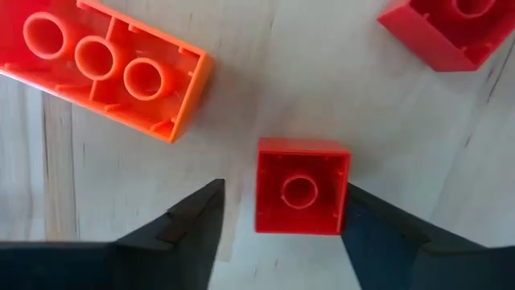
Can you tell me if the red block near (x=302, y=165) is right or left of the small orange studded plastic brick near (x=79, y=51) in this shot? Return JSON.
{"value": "right"}
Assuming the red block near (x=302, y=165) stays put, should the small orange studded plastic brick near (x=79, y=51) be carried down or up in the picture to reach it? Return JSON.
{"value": "down"}
